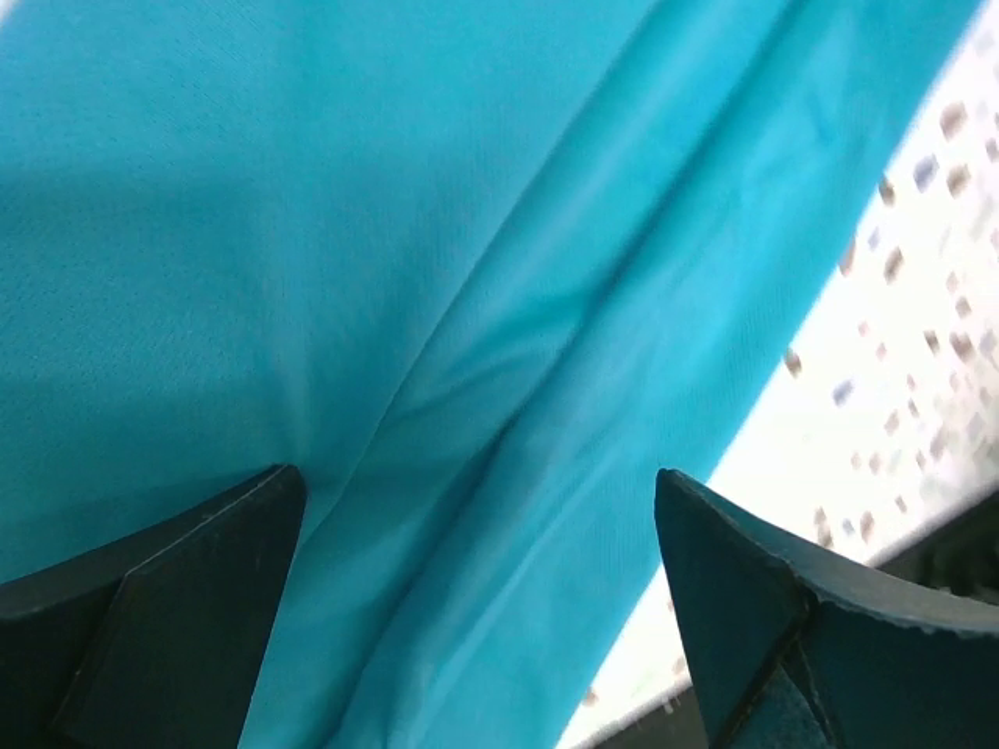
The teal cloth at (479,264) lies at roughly 16.2 cm from the camera.
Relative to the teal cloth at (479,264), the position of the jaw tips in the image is lower.
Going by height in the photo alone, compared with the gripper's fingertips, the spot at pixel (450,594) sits lower.
